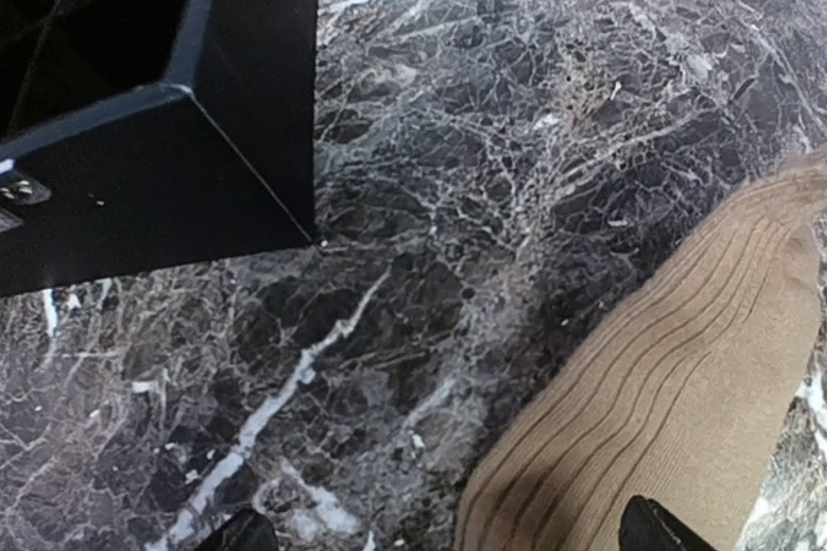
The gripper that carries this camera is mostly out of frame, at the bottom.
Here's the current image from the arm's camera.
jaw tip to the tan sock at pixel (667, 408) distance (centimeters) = 6.7
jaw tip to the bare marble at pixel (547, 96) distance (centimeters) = 13.3
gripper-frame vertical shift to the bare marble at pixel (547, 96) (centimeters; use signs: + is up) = 7.5
